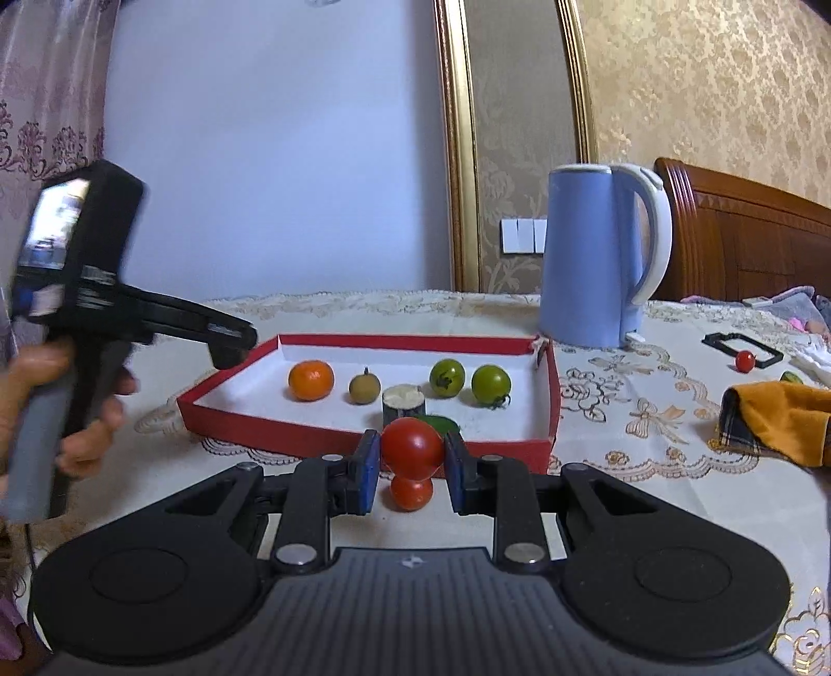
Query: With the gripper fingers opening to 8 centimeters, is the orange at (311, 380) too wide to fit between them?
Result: No.
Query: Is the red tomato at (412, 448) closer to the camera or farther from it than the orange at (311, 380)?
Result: Closer.
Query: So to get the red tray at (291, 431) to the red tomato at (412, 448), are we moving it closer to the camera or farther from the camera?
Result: Closer.
